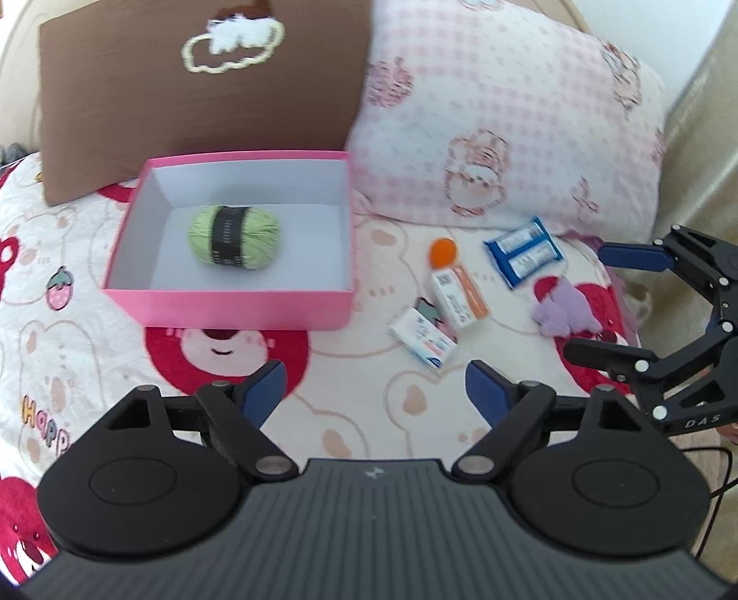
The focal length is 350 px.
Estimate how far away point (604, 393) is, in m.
0.082
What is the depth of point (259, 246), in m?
0.416
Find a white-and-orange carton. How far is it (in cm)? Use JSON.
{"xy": [459, 300], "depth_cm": 43.5}
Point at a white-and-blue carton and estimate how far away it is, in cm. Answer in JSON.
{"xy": [422, 339], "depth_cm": 41.5}
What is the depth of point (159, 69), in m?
0.363
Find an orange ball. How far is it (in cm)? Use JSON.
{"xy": [443, 253], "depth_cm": 47.1}
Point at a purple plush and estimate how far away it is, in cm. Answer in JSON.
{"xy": [565, 309], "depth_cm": 44.3}
